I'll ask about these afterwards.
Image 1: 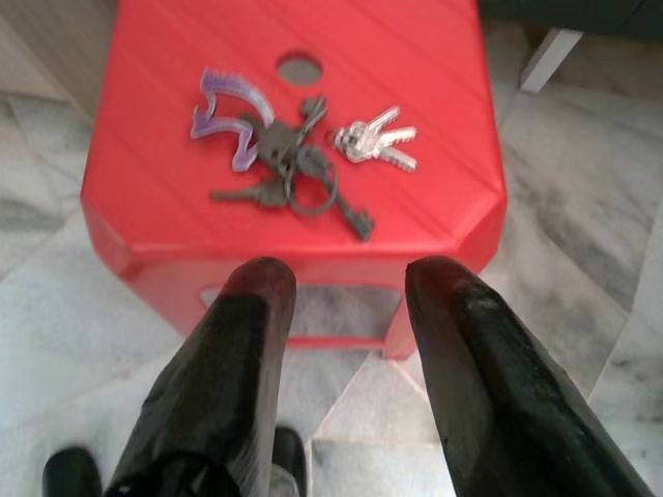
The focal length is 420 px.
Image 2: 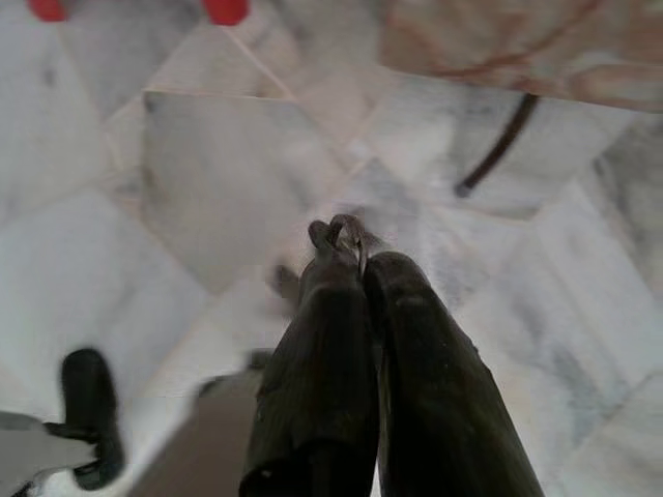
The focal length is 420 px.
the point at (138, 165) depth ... 64.5 centimeters
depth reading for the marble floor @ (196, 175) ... 64.8 centimeters
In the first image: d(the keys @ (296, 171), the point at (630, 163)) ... 81.6 centimeters
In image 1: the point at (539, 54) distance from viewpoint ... 78.4 centimeters
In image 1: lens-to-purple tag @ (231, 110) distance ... 26.8 centimeters
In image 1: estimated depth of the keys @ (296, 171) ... 25.2 centimeters
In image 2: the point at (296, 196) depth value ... 65.5 centimeters
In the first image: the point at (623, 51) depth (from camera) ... 88.1 centimeters
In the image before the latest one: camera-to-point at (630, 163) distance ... 79.8 centimeters
